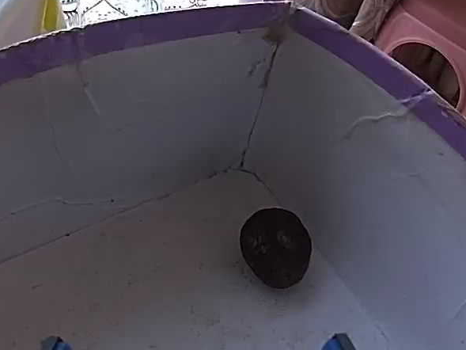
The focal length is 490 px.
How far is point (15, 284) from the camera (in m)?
0.230
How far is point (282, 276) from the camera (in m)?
0.238
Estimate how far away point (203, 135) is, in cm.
25.4
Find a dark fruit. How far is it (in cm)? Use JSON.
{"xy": [273, 234], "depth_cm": 23.9}
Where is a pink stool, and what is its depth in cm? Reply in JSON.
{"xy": [440, 16], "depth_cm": 80.6}
